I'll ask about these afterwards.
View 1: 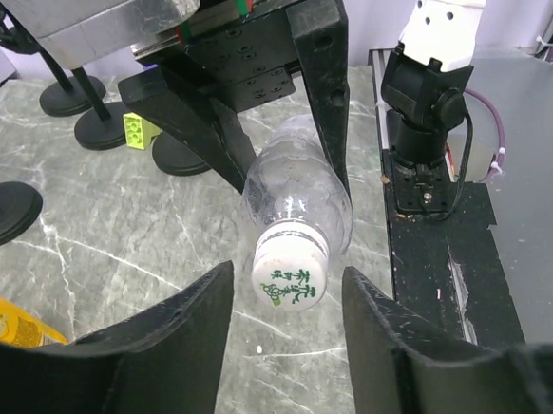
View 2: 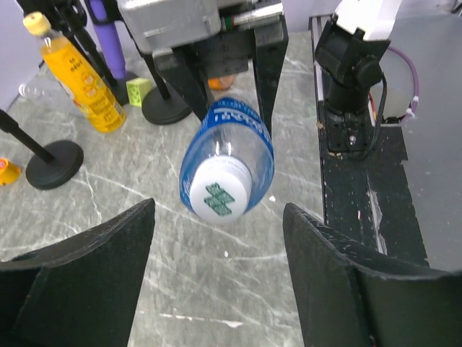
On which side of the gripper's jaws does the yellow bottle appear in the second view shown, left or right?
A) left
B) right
A)
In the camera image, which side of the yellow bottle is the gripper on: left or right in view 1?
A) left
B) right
B)
